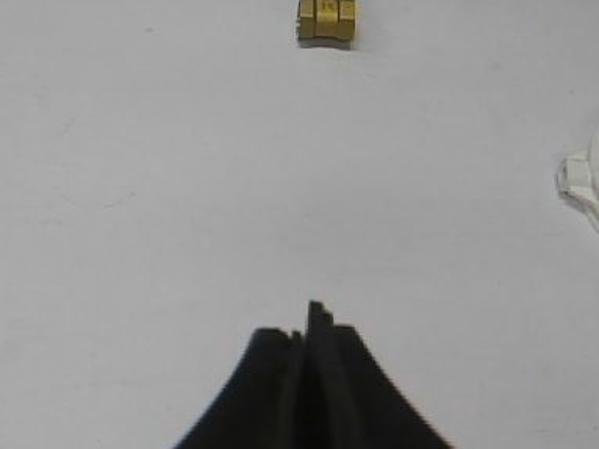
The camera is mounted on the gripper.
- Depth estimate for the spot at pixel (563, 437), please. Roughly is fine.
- 33 cm.
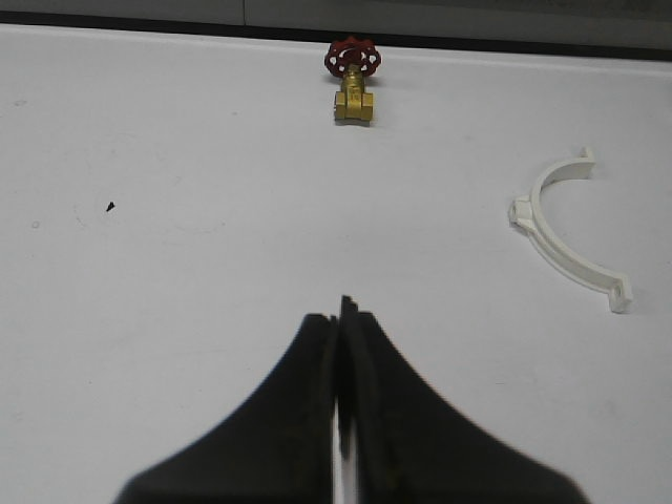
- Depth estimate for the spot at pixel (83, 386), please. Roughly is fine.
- 31 cm.
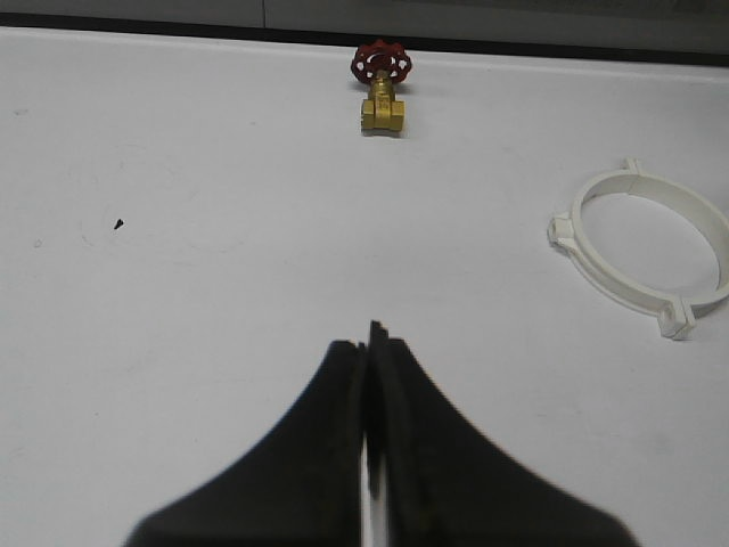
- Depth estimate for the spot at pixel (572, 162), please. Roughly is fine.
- 46 cm.
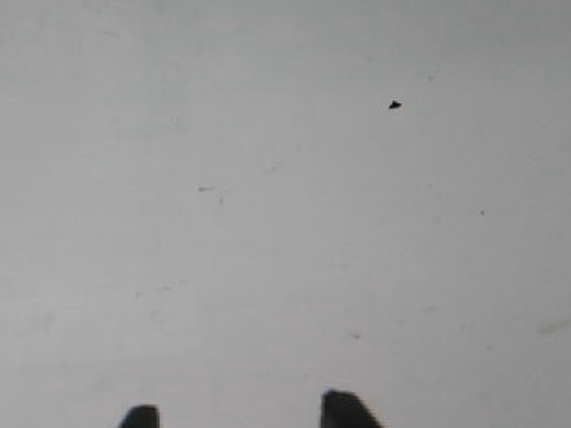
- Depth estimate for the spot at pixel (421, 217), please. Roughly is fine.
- 35 cm.
